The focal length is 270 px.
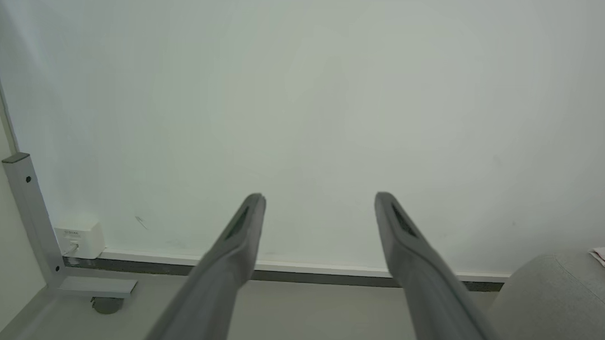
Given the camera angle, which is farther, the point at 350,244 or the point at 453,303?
the point at 350,244

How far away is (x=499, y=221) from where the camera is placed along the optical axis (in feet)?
2.36

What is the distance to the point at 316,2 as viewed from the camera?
0.52 meters

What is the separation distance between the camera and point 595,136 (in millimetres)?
628

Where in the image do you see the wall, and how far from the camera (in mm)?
(313, 78), 577 mm

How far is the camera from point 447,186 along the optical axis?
67.7cm

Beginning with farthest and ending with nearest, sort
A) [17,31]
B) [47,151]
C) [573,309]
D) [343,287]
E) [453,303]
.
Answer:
1. [343,287]
2. [47,151]
3. [17,31]
4. [573,309]
5. [453,303]

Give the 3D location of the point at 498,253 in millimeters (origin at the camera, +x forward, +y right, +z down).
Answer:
(765, 585, 250)

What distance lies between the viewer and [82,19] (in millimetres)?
528

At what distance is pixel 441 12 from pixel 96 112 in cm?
74.7

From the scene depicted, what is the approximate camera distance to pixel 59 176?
0.65 m

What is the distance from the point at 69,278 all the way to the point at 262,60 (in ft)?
2.17

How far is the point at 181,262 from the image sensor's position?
2.406 ft

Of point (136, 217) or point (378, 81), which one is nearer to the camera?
point (378, 81)

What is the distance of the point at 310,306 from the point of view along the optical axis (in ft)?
2.35

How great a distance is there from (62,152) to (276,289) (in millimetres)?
623

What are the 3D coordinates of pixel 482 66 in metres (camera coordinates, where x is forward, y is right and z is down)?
(0.568, 0.387, -0.223)

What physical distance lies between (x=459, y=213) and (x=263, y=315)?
581mm
